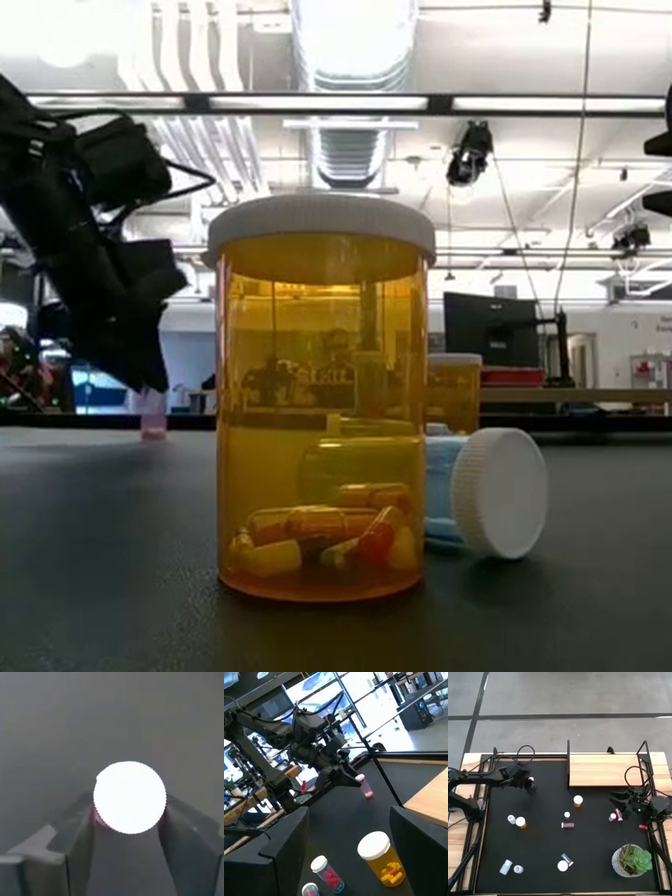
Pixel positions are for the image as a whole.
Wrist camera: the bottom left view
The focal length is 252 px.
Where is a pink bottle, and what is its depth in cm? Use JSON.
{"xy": [129, 799], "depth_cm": 9.3}
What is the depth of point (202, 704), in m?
0.18
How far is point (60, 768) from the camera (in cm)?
15.6
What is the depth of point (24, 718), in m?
0.16
